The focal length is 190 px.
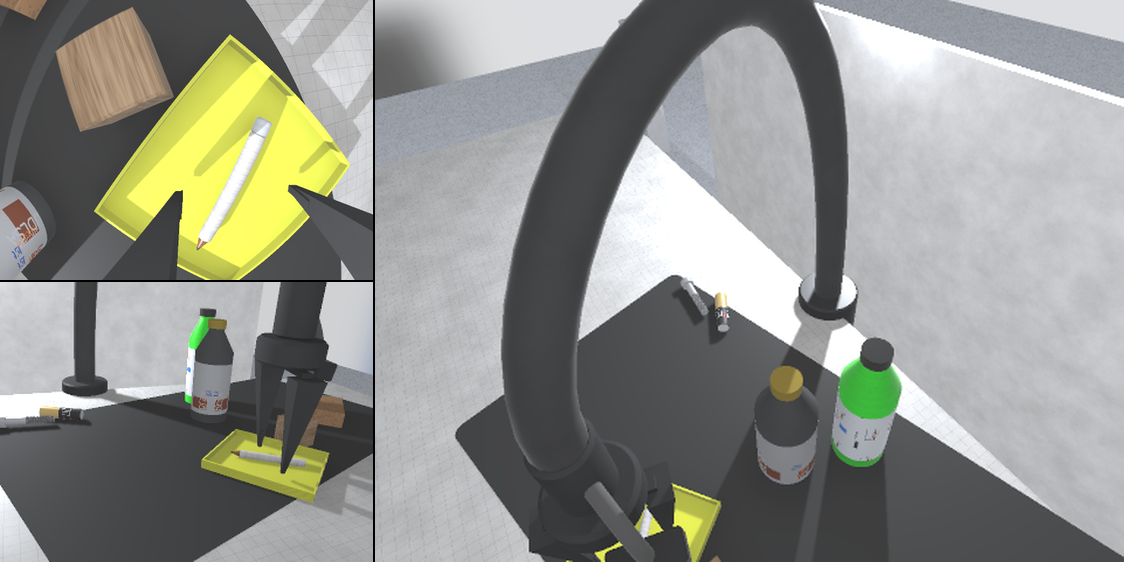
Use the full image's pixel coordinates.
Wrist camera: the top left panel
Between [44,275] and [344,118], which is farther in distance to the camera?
[44,275]

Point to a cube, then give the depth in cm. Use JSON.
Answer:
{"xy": [112, 71], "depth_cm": 7.0}

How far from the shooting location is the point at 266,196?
11.9cm

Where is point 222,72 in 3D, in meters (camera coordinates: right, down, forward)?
(0.021, -0.039, 0.106)

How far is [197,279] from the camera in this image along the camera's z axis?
13.8 centimetres

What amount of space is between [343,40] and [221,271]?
0.210m

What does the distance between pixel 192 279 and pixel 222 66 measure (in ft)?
0.552

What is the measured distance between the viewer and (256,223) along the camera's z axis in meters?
0.123

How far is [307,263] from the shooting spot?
0.446 feet

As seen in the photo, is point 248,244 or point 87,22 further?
point 248,244

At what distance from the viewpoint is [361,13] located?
0.308ft

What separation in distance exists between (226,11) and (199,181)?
0.109m

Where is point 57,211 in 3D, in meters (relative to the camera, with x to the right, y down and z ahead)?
(-0.108, 0.060, 0.130)

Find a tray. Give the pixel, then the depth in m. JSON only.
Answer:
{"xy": [211, 157], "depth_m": 0.115}

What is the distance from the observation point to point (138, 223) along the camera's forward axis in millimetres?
125

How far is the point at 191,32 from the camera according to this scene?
0.105 meters

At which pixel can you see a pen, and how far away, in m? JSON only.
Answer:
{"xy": [235, 180], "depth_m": 0.108}

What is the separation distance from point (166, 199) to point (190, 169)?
0.084ft

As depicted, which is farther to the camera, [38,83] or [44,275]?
[44,275]

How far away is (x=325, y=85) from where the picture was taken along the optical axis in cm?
10.8
